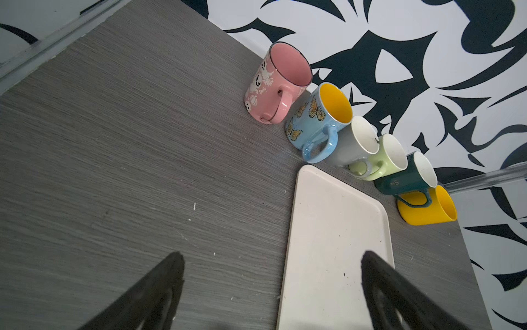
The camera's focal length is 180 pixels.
Along the gripper's pointing direction, would the pale green mug lie beyond a 20 centimetres advance? Answer yes or no.
Answer:
Yes.
How far do I shift left or right to line up with the pale green mug, in centimeters?
Answer:
25.0 right
